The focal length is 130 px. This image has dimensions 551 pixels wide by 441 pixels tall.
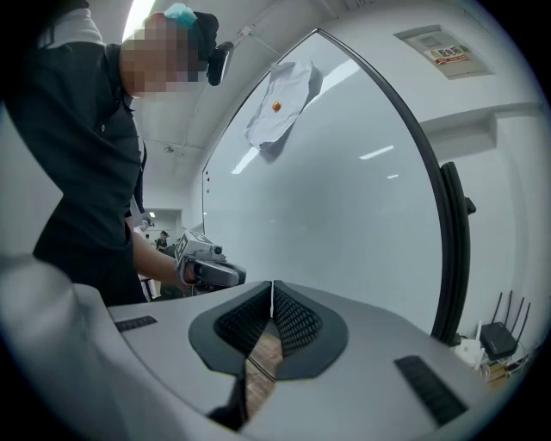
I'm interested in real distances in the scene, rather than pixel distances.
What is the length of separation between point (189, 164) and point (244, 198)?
326.0 centimetres

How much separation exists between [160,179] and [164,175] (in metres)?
0.170

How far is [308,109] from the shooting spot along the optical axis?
24.6 centimetres

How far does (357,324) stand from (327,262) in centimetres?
20.2

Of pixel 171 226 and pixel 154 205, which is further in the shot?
pixel 171 226

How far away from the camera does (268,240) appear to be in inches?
14.40

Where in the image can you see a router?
(499,338)

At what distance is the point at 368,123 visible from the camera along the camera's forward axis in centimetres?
16.2

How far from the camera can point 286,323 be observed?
0.250 feet

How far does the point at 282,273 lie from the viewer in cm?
32.5

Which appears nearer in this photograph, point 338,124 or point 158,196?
point 338,124

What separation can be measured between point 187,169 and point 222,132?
1848mm

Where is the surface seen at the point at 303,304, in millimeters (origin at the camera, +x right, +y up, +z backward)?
(16, -48, -65)

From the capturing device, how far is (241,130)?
0.483 metres

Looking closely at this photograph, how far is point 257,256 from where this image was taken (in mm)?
406

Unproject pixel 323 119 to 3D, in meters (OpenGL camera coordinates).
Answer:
(0.100, 0.210, -0.224)

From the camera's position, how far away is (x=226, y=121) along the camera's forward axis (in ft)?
5.435

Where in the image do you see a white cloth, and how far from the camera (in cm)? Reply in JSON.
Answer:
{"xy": [280, 108], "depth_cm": 31.3}

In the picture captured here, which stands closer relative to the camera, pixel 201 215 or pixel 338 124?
pixel 338 124
